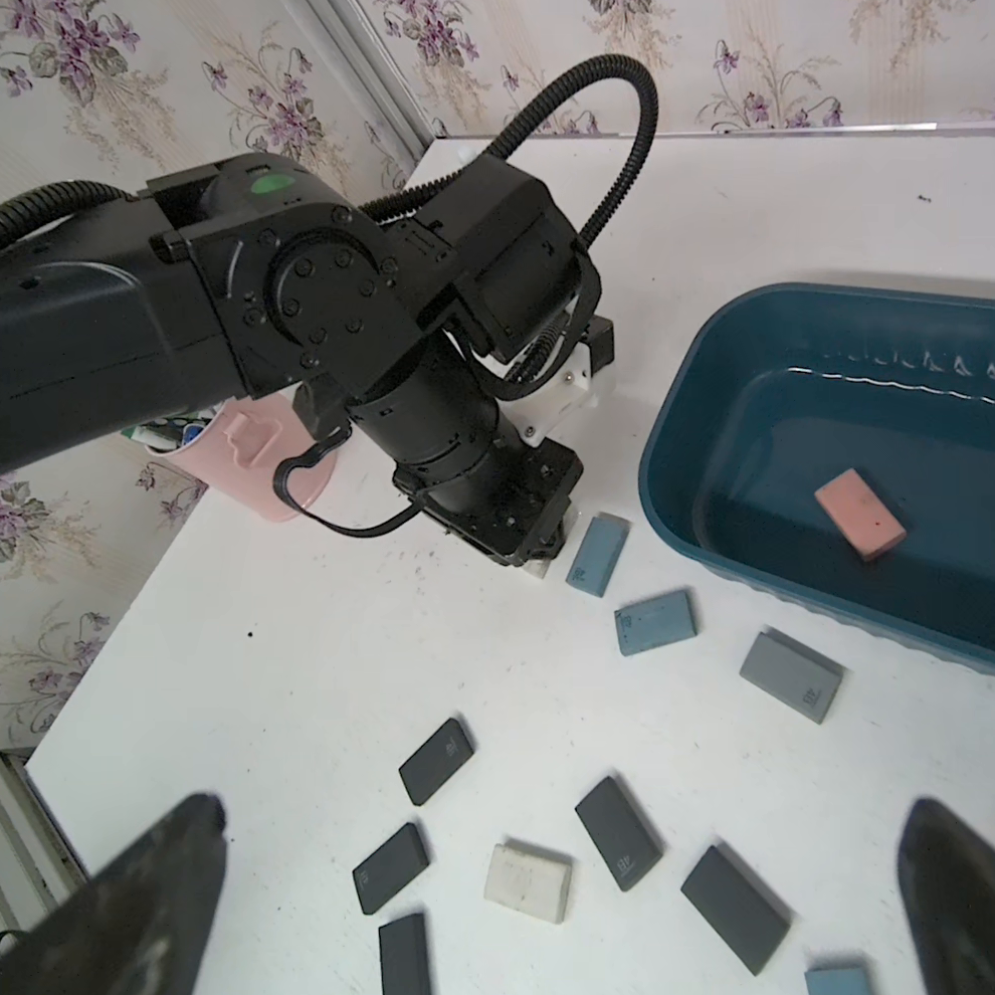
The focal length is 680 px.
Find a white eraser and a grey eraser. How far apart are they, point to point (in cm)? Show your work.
White eraser: at (524, 875), depth ≈ 36.1 cm
Grey eraser: at (792, 670), depth ≈ 34.8 cm
Difference across the image ≈ 17.4 cm
Depth difference = 36.1 − 34.8 = 1.3 cm
Total distance = √(difference across the image² + depth difference²) = √(17.4² + 1.3²) = 17.4 cm
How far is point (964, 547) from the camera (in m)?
0.345
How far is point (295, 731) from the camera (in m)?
0.479
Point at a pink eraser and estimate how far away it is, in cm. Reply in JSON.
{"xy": [852, 503], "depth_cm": 36.9}
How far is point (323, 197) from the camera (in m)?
0.237
